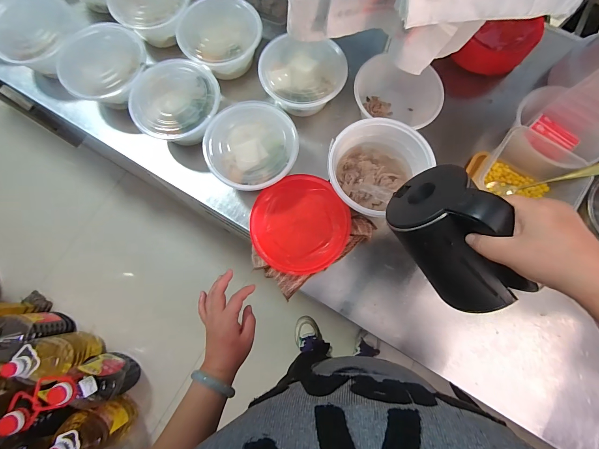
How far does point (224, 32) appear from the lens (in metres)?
0.630

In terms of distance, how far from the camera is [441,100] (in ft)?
1.841

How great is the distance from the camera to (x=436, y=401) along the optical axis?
0.252 meters

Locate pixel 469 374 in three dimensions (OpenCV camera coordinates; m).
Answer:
(0.294, 0.260, 0.505)

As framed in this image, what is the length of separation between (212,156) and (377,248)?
1.148ft

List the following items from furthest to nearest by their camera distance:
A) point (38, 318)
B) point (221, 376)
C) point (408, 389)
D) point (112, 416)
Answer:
1. point (38, 318)
2. point (112, 416)
3. point (221, 376)
4. point (408, 389)

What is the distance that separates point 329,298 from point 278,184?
0.256 meters

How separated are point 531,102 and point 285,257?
0.575m

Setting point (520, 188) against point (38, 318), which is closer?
point (520, 188)

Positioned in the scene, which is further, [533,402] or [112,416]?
[112,416]

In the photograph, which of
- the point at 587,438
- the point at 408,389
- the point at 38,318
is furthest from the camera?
the point at 38,318

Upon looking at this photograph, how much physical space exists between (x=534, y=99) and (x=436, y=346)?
515 mm

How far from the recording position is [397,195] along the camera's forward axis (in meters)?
0.407

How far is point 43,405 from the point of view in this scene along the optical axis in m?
1.026

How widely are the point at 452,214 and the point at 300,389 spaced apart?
0.778ft

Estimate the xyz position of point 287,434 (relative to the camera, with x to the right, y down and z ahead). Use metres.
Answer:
(-0.009, 0.160, 0.223)

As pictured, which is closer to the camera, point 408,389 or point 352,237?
point 408,389

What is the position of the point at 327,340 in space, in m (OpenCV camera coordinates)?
(0.126, 0.523, 1.318)

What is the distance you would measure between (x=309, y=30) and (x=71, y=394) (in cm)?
134.4

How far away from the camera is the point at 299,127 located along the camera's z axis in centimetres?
61.7

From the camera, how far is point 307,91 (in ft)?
1.894

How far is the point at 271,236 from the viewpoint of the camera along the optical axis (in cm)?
54.3

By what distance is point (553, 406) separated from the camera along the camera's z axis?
1.619ft
